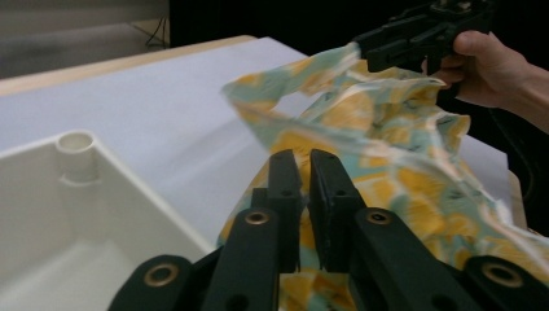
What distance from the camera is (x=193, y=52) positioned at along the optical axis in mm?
462

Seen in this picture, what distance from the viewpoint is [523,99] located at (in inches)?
11.97

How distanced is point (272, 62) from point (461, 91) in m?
0.301

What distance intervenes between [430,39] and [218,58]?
0.314 meters

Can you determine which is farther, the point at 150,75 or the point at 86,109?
the point at 150,75

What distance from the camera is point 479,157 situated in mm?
439

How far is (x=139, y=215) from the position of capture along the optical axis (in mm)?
154

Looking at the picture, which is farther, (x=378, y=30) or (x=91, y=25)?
(x=91, y=25)

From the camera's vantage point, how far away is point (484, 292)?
0.159 ft

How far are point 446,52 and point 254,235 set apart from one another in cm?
30.3

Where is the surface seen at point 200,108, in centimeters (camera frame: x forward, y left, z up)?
(34.5, 9.0, 5.8)

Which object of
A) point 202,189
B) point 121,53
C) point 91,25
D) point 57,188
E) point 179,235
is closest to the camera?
point 179,235

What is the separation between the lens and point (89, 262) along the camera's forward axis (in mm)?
184

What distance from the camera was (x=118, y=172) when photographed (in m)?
0.150

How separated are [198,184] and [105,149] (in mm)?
107

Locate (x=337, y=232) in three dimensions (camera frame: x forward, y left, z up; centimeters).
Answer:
(7.4, -1.7, -2.1)

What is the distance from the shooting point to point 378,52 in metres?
0.273

